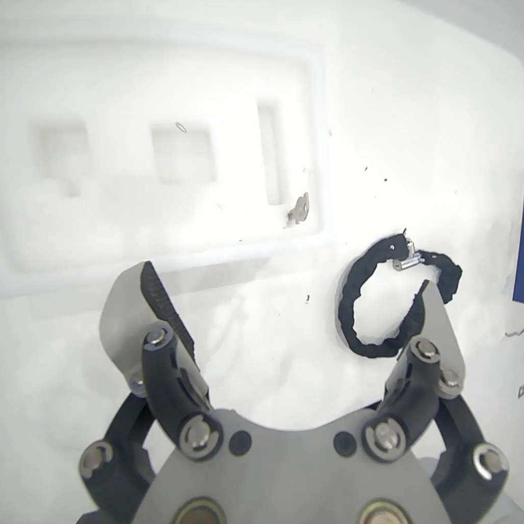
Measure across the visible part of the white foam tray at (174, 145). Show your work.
Physical span ≈ 22.7 cm
Opposite edges: (147, 21), (158, 269)
Span in pixels = sqrt((158 - 147)^2 + (269 - 21)^2) = 248 px
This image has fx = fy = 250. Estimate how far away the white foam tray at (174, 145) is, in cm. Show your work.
Depth = focal length * physical span / span in pixels = 250 * 22.7 / 248 = 22.9 cm
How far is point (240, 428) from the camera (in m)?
0.061
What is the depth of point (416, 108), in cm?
34.1
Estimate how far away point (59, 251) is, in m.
0.205
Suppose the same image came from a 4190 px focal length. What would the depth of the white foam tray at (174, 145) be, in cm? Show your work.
Depth = focal length * physical span / span in pixels = 4190 * 22.7 / 248 = 383.5 cm
